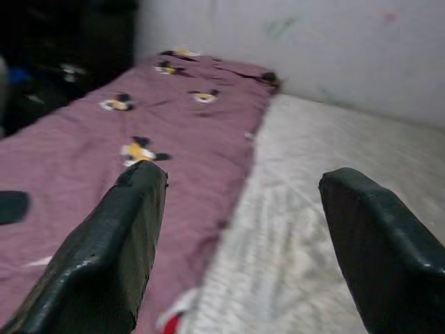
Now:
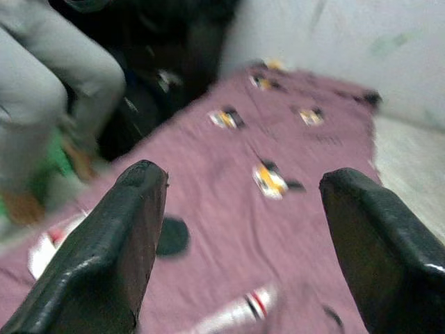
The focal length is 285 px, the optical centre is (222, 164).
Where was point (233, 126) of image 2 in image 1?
[121, 109]
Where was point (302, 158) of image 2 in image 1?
[181, 133]
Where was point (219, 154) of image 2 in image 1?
[94, 135]
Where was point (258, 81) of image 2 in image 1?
[163, 67]
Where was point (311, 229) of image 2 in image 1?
hidden
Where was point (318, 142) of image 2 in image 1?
[203, 119]
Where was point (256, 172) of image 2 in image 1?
[125, 147]
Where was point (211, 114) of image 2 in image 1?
[102, 100]
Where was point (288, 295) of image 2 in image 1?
hidden
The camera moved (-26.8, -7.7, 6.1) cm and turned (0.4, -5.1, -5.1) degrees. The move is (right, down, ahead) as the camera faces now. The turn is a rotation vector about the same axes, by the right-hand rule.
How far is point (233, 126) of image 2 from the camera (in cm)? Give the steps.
Same point in image 1: (121, 109)
Lens distortion: small
Corrected for the turn = (121, 109) rotated by (-0.4, 5.1, 5.1) degrees = (154, 105)
Shift in x = 154 - 233 = -79 px
Pixels from centre = 154 - 222 = -68 px
Depth = (focal length * move right - pixels from centre * move ahead) / shift = (285 * (-26.8) - (-68) * 6.1) / (-79) = (-7638 - (-414.8)) / (-79) = -7223.2 / (-79) = 91.4 cm
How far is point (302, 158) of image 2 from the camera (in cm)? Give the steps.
Same point in image 1: (181, 133)
Lens distortion: small
Corrected for the turn = (181, 133) rotated by (-0.4, 5.1, 5.1) degrees = (209, 133)
Shift in x = 209 - 302 = -93 px
Pixels from centre = 209 - 222 = -13 px
Depth = (focal length * move right - pixels from centre * move ahead) / shift = (285 * (-26.8) - (-13) * 6.1) / (-93) = (-7638 - (-79.3)) / (-93) = -7558.7 / (-93) = 81.3 cm
